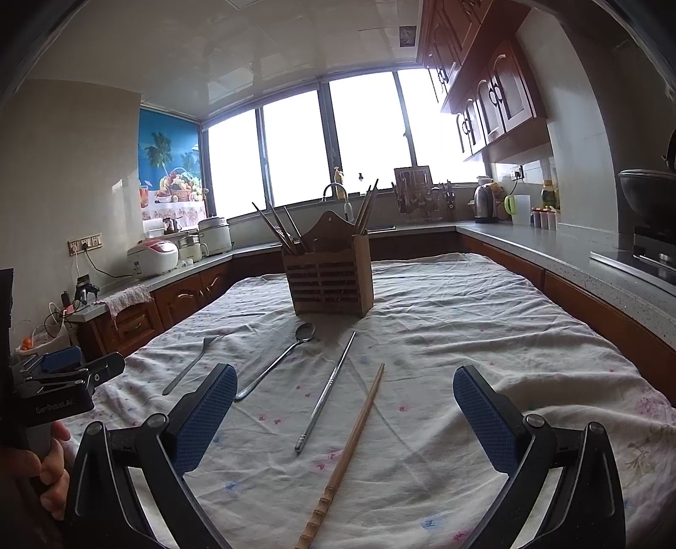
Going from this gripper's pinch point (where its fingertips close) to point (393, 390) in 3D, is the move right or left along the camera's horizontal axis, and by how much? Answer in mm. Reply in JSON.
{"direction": "right", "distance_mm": 49}

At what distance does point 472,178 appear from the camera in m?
1.861

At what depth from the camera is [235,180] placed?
2.285 meters

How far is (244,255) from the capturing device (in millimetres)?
1638

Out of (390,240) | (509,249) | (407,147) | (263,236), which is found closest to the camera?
(509,249)

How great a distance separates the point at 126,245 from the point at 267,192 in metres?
1.371

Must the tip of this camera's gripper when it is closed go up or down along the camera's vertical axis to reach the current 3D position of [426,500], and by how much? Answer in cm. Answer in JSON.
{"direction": "down", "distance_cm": 9.8}

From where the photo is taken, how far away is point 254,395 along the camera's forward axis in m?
0.265

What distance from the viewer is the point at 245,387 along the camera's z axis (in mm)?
282

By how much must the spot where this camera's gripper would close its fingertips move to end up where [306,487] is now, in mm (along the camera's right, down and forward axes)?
(-28, 104, 16)

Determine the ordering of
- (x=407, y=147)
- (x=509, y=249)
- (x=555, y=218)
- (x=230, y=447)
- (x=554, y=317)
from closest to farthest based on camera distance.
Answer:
(x=230, y=447) → (x=554, y=317) → (x=509, y=249) → (x=555, y=218) → (x=407, y=147)

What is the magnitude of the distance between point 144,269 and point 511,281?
1715 mm

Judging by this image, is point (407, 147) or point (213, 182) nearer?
point (407, 147)

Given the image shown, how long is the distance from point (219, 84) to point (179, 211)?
1.211 metres

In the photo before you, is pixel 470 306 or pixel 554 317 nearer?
pixel 554 317

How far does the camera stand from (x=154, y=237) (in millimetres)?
1536

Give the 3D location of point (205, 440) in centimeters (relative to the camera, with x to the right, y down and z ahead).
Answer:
(-5.0, 5.4, 7.3)

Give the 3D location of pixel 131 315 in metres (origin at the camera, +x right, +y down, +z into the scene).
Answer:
(-0.929, 0.113, 0.855)

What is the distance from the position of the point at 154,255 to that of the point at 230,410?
4.658ft

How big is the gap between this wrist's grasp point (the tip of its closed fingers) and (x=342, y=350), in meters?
0.218

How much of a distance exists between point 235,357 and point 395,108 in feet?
7.646

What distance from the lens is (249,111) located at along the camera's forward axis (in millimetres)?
2038

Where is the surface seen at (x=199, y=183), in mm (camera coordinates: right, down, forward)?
(-1469, -1079, 2199)

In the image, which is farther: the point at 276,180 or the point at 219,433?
the point at 276,180

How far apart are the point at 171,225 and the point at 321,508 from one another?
7.152 ft

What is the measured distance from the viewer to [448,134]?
181.3 centimetres

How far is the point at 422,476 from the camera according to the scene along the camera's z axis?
13.9 cm
